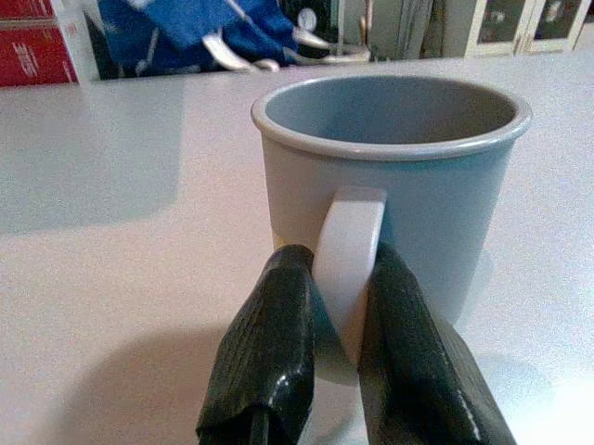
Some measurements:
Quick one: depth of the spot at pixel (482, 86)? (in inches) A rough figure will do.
The distance from the camera to the spot at pixel (482, 86) is 5in.
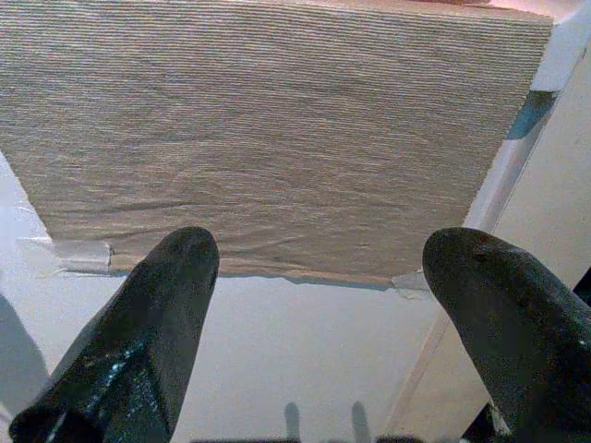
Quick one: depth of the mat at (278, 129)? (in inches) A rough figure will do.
The distance from the camera to the mat at (278, 129) is 8in.
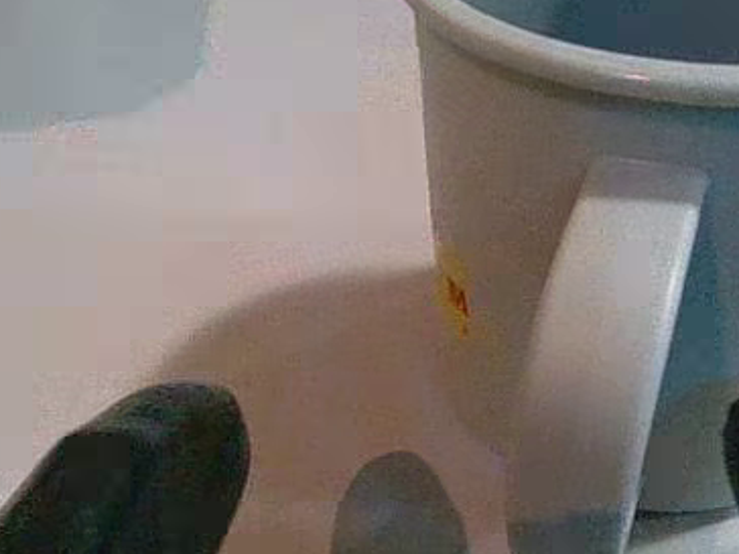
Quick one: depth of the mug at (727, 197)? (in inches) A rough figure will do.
The distance from the camera to the mug at (727, 197) is 4in.
